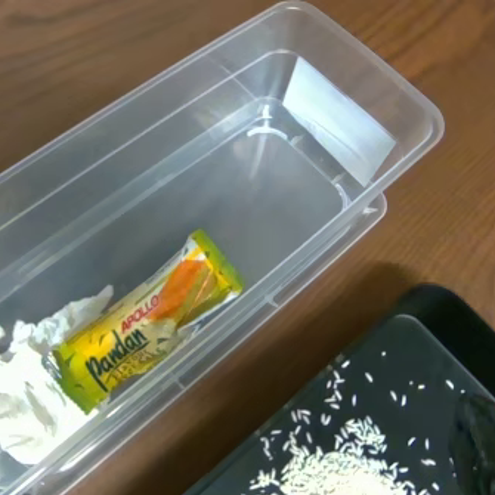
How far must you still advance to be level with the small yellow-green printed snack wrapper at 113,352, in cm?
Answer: I'd say 17.3 centimetres.
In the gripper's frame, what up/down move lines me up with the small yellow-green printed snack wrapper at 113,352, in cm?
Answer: Move 10.0 centimetres down.
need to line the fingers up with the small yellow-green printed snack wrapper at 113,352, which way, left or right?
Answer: Going by the photo, left.
